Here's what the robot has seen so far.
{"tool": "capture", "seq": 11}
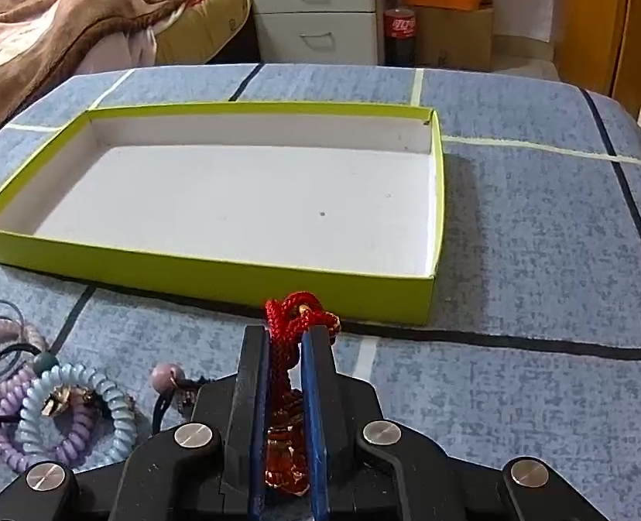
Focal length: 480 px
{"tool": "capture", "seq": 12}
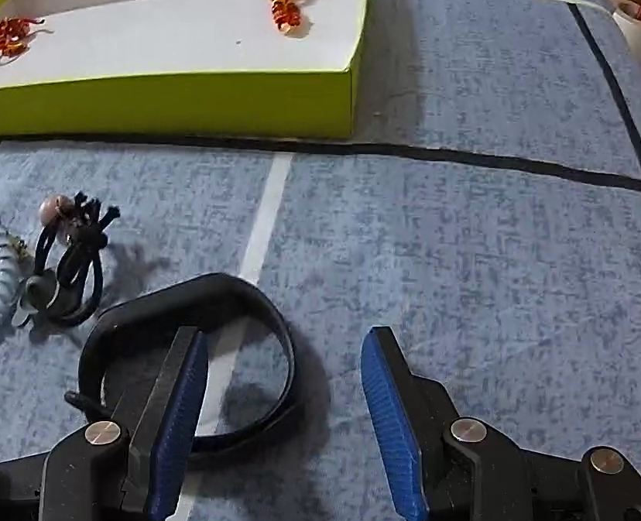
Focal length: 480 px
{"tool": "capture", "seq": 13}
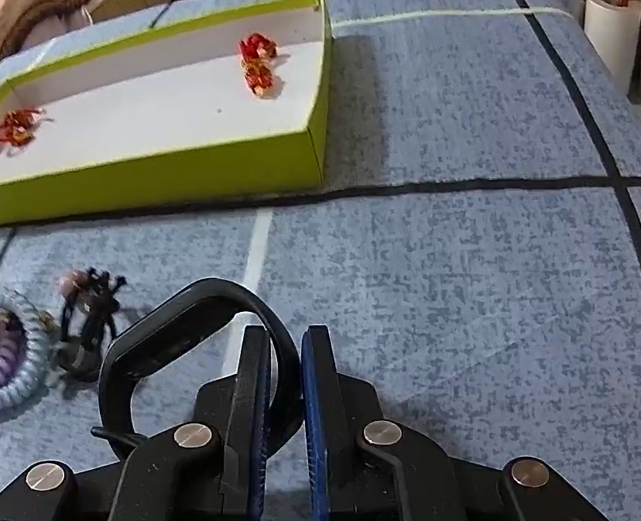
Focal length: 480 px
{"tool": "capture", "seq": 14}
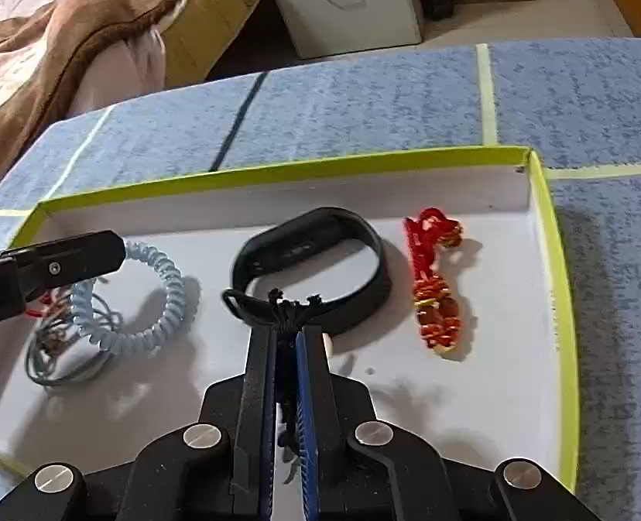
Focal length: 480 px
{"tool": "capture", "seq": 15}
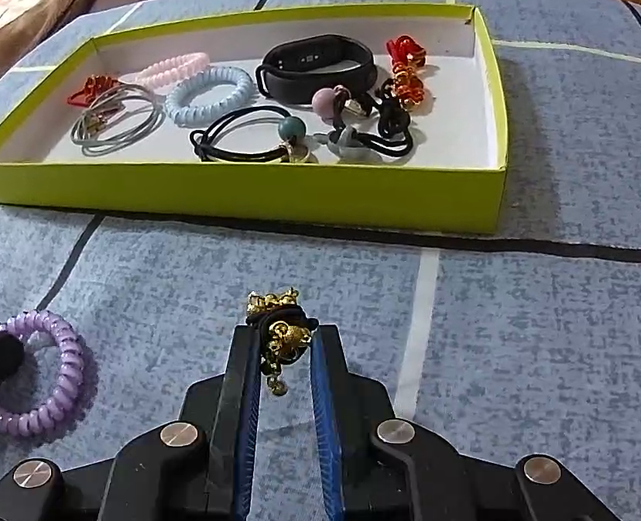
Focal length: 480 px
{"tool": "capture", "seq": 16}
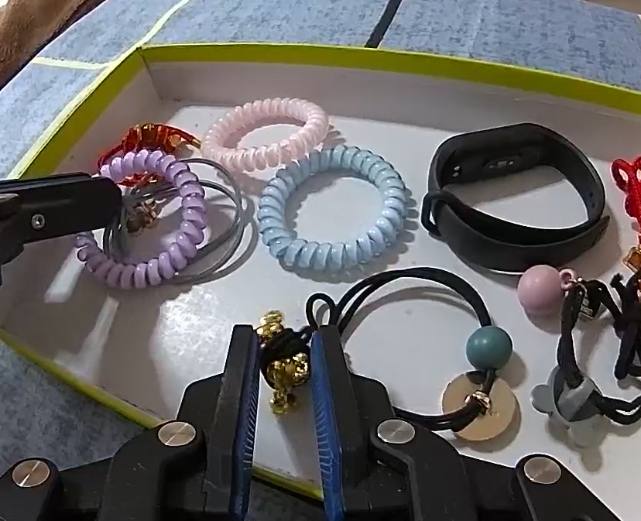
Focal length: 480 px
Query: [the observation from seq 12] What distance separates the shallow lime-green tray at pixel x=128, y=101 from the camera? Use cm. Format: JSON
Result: {"answer_cm": 17.5}
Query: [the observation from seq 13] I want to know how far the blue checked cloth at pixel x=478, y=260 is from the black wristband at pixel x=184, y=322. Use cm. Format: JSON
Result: {"answer_cm": 10.5}
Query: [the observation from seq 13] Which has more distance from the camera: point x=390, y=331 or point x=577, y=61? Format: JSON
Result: {"answer": "point x=577, y=61"}
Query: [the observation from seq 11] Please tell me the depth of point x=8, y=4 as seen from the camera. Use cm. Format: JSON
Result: {"answer_cm": 133.1}
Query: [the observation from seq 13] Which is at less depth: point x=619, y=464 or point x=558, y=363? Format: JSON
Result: {"answer": "point x=619, y=464"}
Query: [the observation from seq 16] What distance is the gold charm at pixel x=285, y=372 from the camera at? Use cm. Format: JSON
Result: {"answer_cm": 12.8}
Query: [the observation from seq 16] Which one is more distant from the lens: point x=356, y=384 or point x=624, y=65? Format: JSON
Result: {"answer": "point x=624, y=65"}
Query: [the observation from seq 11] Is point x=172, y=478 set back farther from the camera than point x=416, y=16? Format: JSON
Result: {"answer": false}
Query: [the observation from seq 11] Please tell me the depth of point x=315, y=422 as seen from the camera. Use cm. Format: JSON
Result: {"answer_cm": 7.9}
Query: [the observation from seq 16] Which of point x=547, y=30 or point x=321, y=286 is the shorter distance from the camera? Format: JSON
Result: {"answer": "point x=321, y=286"}
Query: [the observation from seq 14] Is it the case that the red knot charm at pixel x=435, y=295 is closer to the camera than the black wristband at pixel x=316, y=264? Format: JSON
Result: {"answer": true}
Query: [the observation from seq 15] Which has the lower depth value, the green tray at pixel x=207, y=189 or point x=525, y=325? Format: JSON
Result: {"answer": "point x=525, y=325"}
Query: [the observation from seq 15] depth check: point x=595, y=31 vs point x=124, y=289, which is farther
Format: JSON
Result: {"answer": "point x=595, y=31"}
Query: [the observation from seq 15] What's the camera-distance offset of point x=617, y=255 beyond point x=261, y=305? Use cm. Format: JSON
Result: {"answer_cm": 2.4}
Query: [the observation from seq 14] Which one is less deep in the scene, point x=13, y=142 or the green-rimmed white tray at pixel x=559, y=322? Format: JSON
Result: {"answer": "green-rimmed white tray at pixel x=559, y=322"}
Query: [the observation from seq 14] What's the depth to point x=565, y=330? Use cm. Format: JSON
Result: {"answer_cm": 12.6}
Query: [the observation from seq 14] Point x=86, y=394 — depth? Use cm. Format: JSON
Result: {"answer_cm": 19.6}
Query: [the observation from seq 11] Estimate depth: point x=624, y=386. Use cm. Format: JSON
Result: {"answer_cm": 17.9}
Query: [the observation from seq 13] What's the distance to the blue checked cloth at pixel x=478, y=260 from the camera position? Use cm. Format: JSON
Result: {"answer_cm": 17.0}
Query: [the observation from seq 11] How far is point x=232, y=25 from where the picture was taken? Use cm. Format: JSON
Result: {"answer_cm": 125.0}
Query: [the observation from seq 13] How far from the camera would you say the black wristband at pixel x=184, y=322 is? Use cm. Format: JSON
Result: {"answer_cm": 13.5}
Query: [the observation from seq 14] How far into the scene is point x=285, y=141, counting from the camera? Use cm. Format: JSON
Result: {"answer_cm": 26.6}
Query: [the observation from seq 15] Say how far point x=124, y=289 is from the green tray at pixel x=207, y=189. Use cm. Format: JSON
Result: {"answer_cm": 5.4}
